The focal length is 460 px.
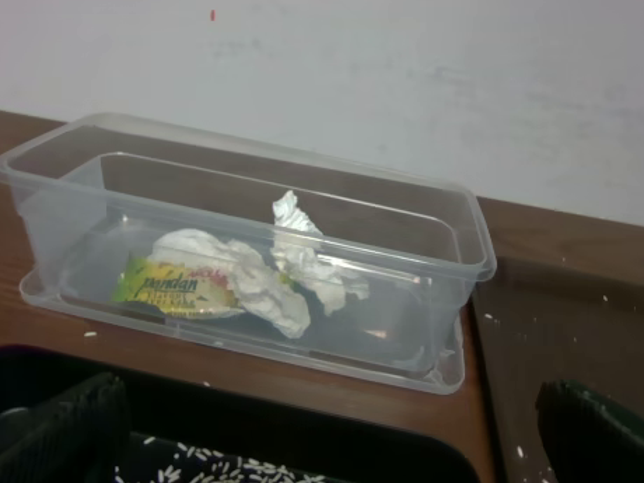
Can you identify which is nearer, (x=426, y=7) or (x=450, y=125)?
(x=426, y=7)

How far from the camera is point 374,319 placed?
0.30 metres

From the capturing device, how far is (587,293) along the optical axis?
44.1 cm

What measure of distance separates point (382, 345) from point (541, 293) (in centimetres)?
20.2

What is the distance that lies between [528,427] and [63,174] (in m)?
0.38

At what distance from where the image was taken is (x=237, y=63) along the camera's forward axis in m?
0.57

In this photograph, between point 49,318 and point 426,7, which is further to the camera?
point 426,7

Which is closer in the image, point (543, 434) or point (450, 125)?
point (543, 434)

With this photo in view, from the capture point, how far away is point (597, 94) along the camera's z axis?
0.54 m

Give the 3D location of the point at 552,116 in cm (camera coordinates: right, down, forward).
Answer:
(29.0, -15.7, 56.0)

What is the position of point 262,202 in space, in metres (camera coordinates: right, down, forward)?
(-0.052, -0.034, 0.399)

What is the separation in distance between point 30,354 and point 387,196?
27.3cm

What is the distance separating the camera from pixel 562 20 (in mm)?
506

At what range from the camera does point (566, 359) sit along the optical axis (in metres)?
0.36

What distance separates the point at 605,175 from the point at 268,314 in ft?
1.70

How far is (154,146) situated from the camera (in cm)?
39.1

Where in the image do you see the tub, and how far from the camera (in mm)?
[478,247], 296 mm

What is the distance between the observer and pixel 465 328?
373 mm
